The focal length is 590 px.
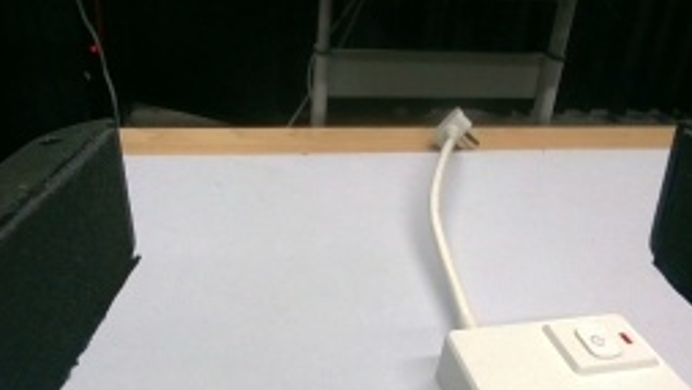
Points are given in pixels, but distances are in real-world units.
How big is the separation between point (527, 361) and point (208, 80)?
6.527 feet

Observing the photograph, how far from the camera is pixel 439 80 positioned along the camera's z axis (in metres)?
1.969

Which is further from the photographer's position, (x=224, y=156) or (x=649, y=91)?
(x=649, y=91)

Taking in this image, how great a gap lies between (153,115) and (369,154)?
5.938 feet

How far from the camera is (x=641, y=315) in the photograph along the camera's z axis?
1.025 ft

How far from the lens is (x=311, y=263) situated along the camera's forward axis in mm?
335

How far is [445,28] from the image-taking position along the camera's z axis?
7.058 feet

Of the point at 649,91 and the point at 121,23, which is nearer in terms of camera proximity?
the point at 121,23

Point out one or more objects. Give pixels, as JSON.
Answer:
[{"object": "cord", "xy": [442, 235]}]

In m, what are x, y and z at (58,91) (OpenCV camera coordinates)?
(-0.757, -0.273, 1.547)

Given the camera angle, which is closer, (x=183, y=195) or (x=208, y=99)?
(x=183, y=195)

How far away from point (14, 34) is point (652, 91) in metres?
2.221

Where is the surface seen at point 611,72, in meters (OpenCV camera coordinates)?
(1.044, -0.482, 2.296)

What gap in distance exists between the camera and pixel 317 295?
0.309 m

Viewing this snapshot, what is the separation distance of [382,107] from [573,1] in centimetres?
70.3

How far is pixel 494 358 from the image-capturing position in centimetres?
24.3

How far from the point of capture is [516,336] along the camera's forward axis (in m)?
0.254

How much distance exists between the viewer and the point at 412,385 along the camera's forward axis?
258mm
